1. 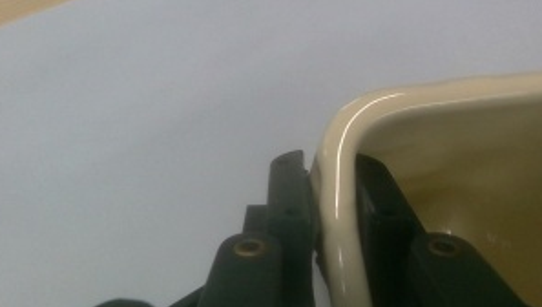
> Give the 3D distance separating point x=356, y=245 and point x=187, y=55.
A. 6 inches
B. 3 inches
A. 6 inches
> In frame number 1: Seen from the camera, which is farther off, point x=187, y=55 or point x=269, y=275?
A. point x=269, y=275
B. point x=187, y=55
B. point x=187, y=55
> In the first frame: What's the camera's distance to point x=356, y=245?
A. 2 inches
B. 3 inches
B. 3 inches
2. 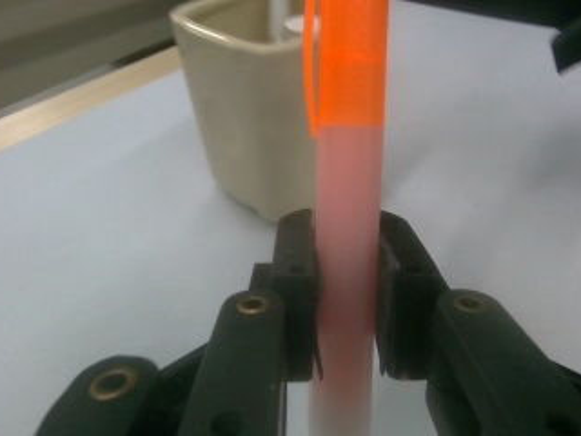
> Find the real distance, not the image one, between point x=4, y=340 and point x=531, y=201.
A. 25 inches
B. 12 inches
B. 12 inches
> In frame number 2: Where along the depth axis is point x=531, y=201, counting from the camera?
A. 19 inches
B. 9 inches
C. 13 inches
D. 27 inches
B. 9 inches
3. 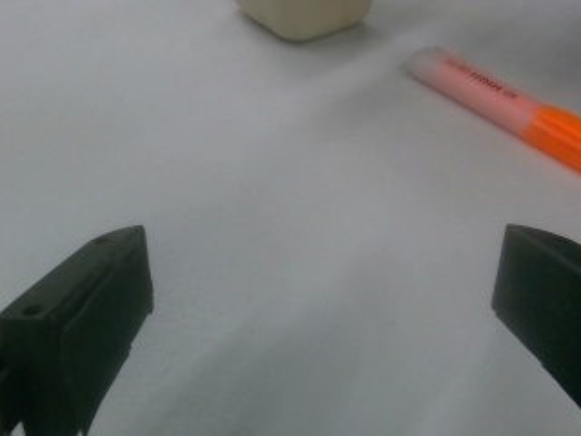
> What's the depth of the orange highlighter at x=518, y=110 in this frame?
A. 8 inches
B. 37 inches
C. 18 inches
A. 8 inches
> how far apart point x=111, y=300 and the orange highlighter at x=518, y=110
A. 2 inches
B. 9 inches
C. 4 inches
B. 9 inches
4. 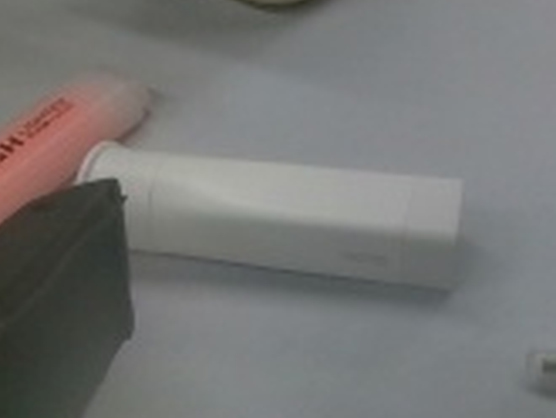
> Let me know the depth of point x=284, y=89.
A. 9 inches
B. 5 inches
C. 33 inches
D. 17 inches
A. 9 inches
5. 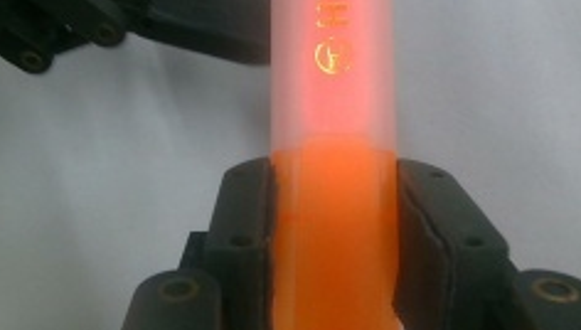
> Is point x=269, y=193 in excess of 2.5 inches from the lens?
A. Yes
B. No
A. Yes
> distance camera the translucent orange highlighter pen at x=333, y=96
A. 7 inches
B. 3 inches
B. 3 inches
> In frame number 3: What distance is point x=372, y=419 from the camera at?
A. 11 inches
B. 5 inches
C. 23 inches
B. 5 inches
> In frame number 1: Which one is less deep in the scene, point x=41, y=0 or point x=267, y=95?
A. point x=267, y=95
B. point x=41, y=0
A. point x=267, y=95
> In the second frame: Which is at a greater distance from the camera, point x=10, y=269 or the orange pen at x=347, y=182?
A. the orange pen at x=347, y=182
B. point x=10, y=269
B. point x=10, y=269
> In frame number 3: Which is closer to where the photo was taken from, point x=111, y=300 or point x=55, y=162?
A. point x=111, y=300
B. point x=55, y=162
A. point x=111, y=300
